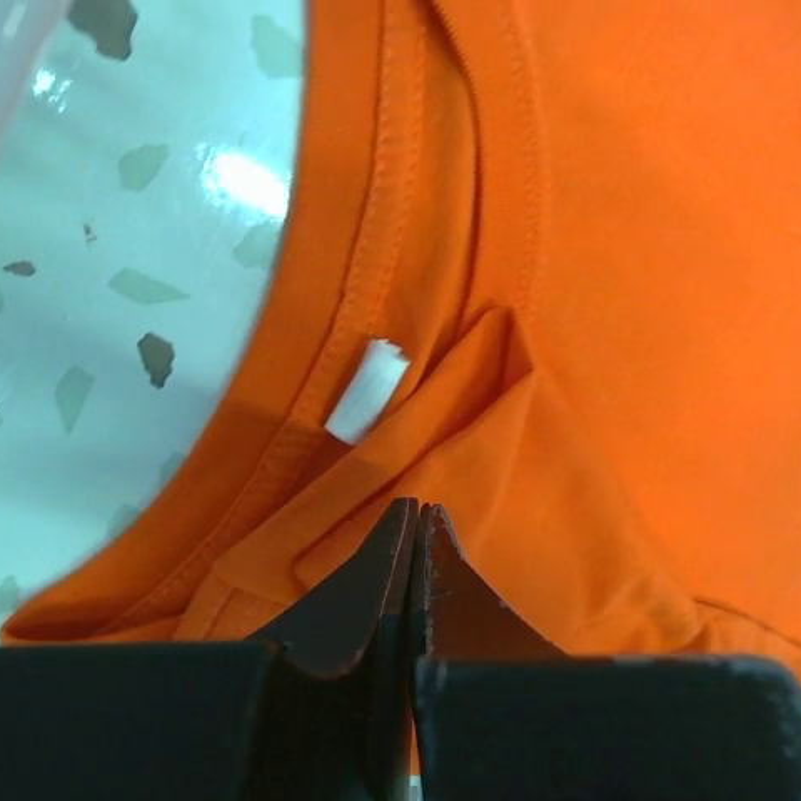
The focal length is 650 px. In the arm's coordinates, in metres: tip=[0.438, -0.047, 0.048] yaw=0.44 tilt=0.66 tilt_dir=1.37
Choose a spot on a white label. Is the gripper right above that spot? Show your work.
White label: pixel (382, 367)
Going straight down, the gripper lands at: (389, 480)
Gap right in the picture ~ -0.001 m
Gap up in the picture ~ 0.029 m
Picture right, in the arm's axes = (cos(yaw), sin(yaw)) = (cos(0.44), sin(0.44)) = (0.905, 0.426)
Picture up, in the arm's axes = (-sin(yaw), cos(yaw)) = (-0.426, 0.905)
Move = gap right * picture right + gap up * picture up = -0.001 * (0.905, 0.426) + 0.029 * (-0.426, 0.905) = (-0.013, 0.026) m
Target = tip + move = (0.438, -0.047) + (-0.013, 0.026) = (0.425, -0.021) m
Length of the move = sqrt((-0.013)**2 + 0.026**2) = 0.029 m
Lined up (within 0.02 m)? 0.029 >= 0.02, so no
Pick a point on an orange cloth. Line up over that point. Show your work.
Orange cloth: pixel (661, 237)
Going straight down, the gripper lands at: (389, 480)
Gap right in the picture ~ 0.092 m
Gap up in the picture ~ 0.056 m
Picture right, in the arm's axes = (cos(yaw), sin(yaw)) = (cos(0.44), sin(0.44)) = (0.905, 0.426)
Picture up, in the arm's axes = (-sin(yaw), cos(yaw)) = (-0.426, 0.905)
Move = gap right * picture right + gap up * picture up = 0.092 * (0.905, 0.426) + 0.056 * (-0.426, 0.905) = (0.059, 0.090) m
Target = tip + move = (0.438, -0.047) + (0.059, 0.090) = (0.497, 0.043) m
Length of the move = sqrt(0.059**2 + 0.090**2) = 0.108 m
Already lined up (within 0.02 m)? 0.108 >= 0.02, so no
